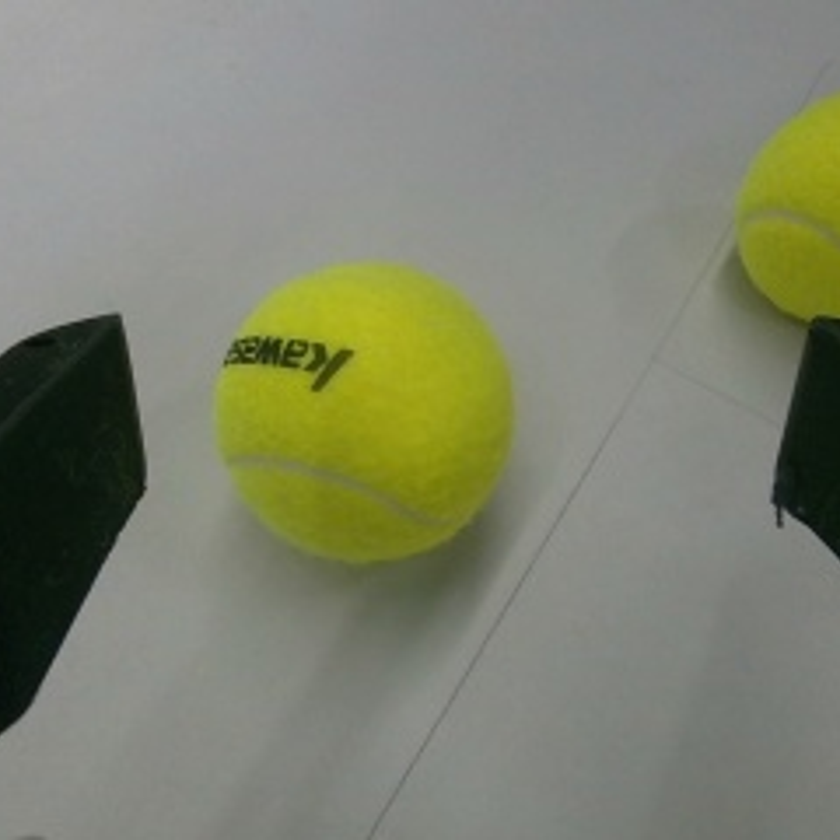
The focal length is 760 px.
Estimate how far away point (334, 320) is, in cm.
14.6
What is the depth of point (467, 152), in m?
0.271
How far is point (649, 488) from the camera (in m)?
0.206
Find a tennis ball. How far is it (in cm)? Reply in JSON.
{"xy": [365, 379], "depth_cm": 14.2}
